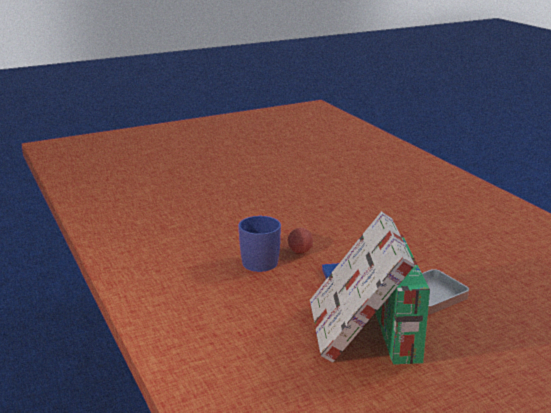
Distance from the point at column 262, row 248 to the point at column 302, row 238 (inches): 3.1
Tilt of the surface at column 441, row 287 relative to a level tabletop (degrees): 1
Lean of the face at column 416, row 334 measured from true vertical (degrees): 0
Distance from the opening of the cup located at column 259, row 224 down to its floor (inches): 2.2
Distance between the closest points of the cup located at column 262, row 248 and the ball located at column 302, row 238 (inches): 0.9
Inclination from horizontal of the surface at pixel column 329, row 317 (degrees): 55
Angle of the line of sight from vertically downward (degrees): 65
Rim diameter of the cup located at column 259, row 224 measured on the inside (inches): 2.3
